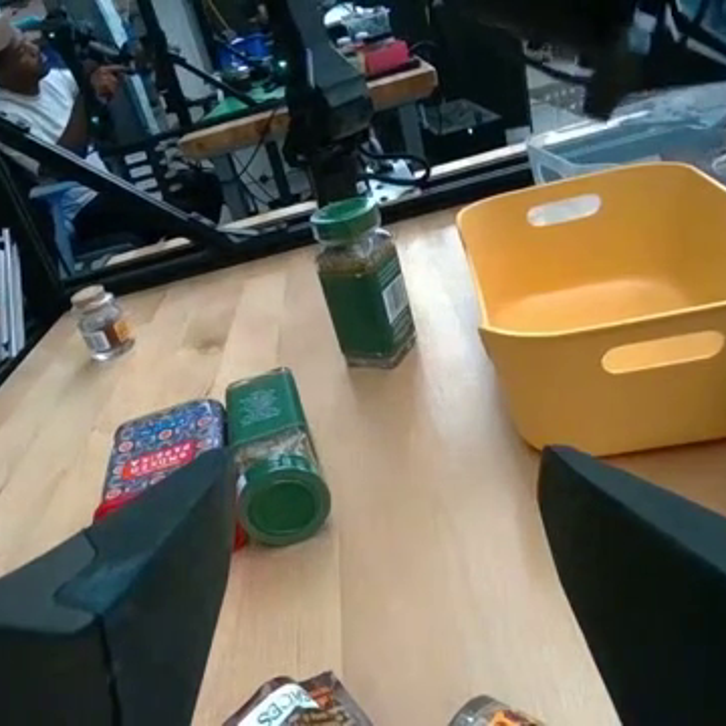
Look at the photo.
Determine whether the green-capped jar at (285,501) lies to the left or right of the gripper fingers in image coordinates.
Left

Does a forward move of 0.076 m leave the gripper's fingertips short of the green-capped jar? (Y/N)
Y

